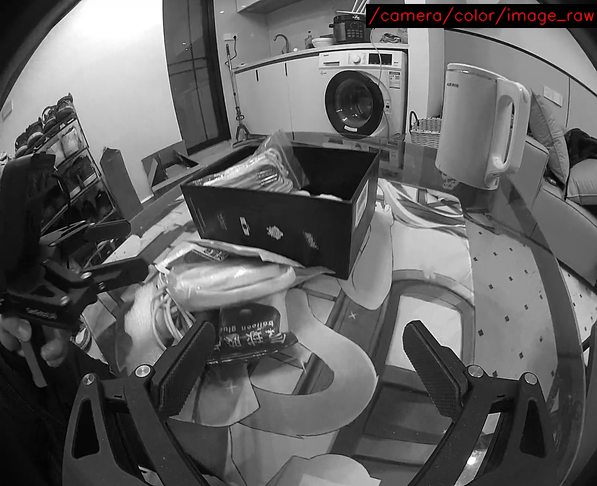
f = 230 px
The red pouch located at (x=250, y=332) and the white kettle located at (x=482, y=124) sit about 437mm from each other.
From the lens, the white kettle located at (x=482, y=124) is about 248mm away.
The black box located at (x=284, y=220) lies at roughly 176mm from the camera.
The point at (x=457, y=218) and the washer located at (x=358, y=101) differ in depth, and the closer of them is the point at (x=457, y=218).
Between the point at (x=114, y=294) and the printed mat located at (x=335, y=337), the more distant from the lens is the point at (x=114, y=294).
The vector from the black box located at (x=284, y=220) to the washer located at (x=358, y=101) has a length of 1537mm.
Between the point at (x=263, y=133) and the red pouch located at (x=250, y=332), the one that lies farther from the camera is the point at (x=263, y=133).
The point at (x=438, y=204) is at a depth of 273mm.
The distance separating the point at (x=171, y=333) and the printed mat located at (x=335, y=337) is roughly 114mm.
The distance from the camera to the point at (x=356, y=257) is 211mm.
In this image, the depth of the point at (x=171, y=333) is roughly 128mm.
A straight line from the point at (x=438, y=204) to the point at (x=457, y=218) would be 34mm long.
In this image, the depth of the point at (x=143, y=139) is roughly 1051mm.
